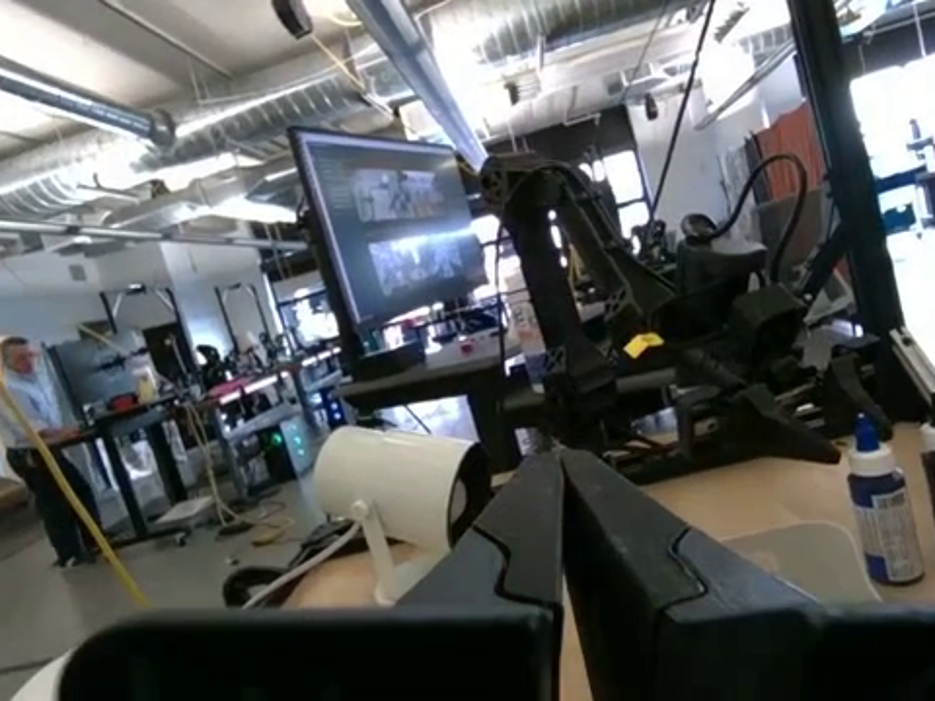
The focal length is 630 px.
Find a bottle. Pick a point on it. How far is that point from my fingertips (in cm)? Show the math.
Where the fingertips would meet: pixel (552, 468), depth ≈ 11.0 cm
Bottle: pixel (875, 479), depth ≈ 43.6 cm
Forward = object depth - fingertip depth = 43.6 - 11.0 = 32.6 cm
Right of the fingertips ≈ 25.5 cm
Down from the fingertips ≈ 6.6 cm
Total distance = √(forward² + right² + down²) = √(32.6² + 25.5² + 6.6²) = 41.9 cm
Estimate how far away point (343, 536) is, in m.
0.730
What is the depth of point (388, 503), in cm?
59.3
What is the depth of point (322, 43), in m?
3.807
